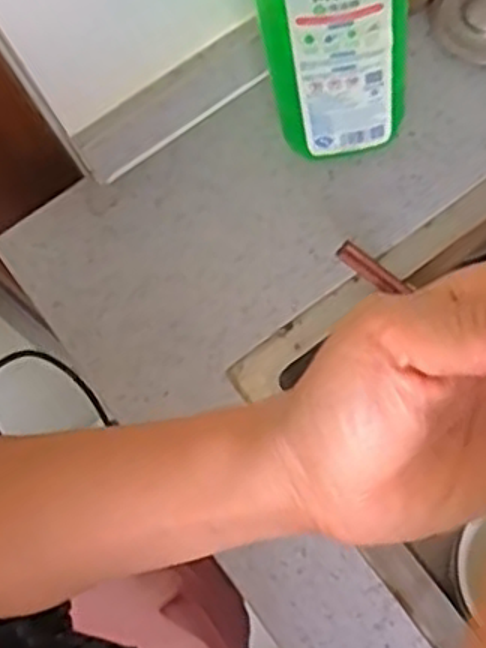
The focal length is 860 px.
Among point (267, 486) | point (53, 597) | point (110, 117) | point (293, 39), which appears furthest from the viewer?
point (110, 117)

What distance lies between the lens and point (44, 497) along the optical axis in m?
0.312

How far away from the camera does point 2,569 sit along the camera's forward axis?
0.319 metres

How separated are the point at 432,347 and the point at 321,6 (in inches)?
11.80

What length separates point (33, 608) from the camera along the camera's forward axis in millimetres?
334

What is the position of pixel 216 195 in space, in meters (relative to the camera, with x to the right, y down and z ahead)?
(-0.017, -0.094, 0.638)

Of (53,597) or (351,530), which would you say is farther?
(53,597)

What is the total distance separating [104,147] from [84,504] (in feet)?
1.212

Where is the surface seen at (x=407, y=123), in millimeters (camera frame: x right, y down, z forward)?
(120, -146, 618)

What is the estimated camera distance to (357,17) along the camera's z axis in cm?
49.0

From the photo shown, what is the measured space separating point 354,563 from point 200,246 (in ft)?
0.807

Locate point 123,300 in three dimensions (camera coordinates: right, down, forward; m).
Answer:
(-0.081, -0.016, 0.616)

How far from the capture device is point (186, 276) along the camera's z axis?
2.026 ft

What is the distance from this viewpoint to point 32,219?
64.4 centimetres

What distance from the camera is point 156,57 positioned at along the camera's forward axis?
614 mm

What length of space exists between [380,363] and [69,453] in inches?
4.96

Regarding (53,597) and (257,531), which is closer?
(257,531)

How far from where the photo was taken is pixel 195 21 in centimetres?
60.3

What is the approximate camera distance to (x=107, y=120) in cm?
61.1

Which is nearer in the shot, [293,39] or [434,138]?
[293,39]

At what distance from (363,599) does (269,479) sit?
10.76 inches

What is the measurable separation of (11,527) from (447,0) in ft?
1.733

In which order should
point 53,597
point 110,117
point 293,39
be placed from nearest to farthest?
1. point 53,597
2. point 293,39
3. point 110,117
